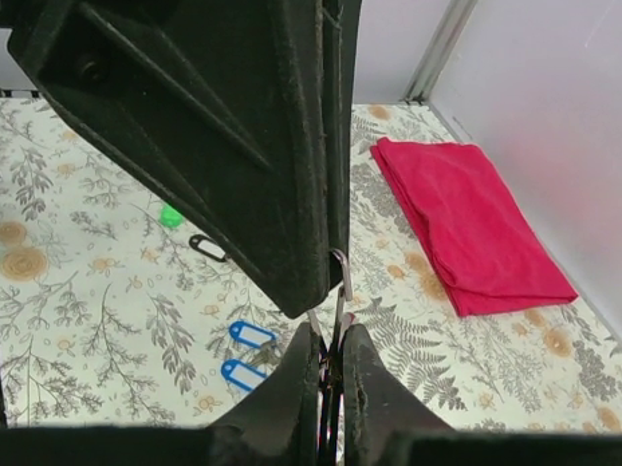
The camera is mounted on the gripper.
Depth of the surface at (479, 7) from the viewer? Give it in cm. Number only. 87.3
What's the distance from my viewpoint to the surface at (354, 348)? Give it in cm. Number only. 11.7
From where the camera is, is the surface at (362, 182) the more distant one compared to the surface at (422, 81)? no
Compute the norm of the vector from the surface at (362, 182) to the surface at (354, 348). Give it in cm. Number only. 63.4
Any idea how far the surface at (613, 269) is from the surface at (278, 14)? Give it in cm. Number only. 75.4
